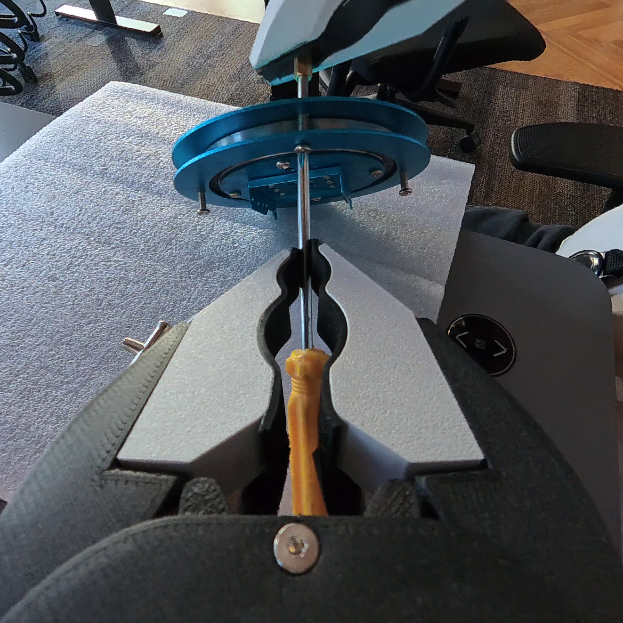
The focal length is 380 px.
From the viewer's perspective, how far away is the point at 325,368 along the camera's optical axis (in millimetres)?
89

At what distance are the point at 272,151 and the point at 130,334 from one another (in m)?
0.125

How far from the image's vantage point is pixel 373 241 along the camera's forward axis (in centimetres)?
22.9

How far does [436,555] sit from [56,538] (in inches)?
2.10

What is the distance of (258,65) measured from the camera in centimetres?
13.3

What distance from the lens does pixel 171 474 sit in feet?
0.214

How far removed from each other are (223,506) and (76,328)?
18.0 centimetres

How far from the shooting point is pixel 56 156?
264mm

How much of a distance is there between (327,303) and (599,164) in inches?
17.84

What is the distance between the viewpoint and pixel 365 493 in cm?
16.1

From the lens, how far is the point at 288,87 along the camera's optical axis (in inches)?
27.80

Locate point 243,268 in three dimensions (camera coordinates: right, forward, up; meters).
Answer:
(-0.040, 0.219, 0.026)

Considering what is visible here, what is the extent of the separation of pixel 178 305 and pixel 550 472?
0.184 metres

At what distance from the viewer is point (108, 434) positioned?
71 mm

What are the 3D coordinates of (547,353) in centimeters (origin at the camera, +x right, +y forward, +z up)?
(12.0, 19.7, -2.0)

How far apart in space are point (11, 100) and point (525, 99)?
6.839 feet

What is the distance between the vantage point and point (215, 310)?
0.100 meters

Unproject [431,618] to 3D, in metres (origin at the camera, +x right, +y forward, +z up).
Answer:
(0.014, 0.047, -0.035)
